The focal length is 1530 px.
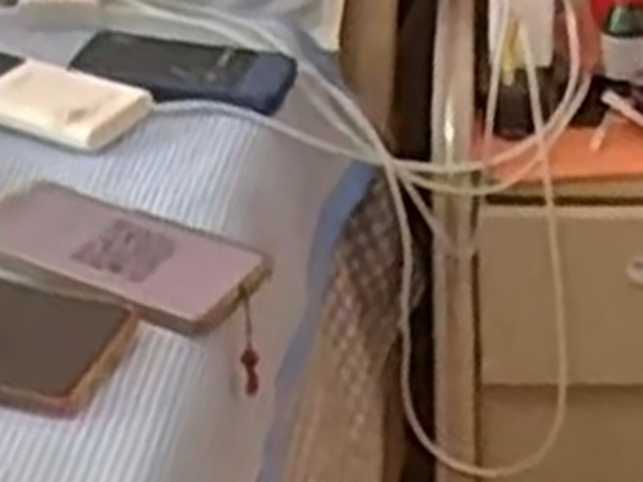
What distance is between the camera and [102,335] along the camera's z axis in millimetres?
755

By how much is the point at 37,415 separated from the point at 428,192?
1.392 feet

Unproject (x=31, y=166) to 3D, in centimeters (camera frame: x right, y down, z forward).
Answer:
(-16.9, -4.4, 89.6)

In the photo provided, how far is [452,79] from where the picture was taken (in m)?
1.15

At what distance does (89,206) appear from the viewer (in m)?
0.86

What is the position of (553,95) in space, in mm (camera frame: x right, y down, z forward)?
(183, -115, 1200)

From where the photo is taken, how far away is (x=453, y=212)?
1077 millimetres

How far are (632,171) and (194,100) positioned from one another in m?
0.33

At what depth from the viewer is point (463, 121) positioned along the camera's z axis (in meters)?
1.11

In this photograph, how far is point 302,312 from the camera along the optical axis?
91.6cm

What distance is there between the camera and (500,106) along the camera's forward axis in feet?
3.84

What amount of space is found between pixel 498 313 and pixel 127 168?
1.103ft

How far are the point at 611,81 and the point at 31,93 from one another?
46.2 cm

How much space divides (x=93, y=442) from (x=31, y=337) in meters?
0.08

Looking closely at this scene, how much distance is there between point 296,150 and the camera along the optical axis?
991 mm

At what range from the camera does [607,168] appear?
3.627ft

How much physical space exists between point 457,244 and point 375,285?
3.85 inches

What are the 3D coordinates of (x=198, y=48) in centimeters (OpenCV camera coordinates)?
(-8.2, -12.8, 101.9)
